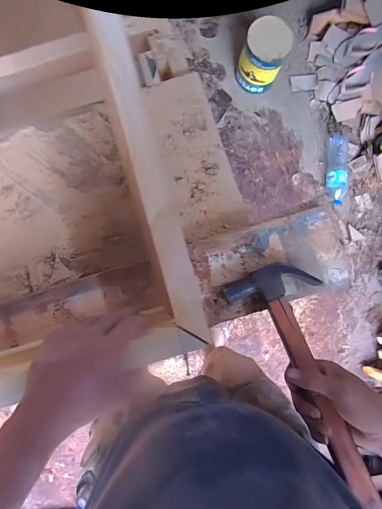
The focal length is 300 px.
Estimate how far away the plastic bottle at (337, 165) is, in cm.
122.5
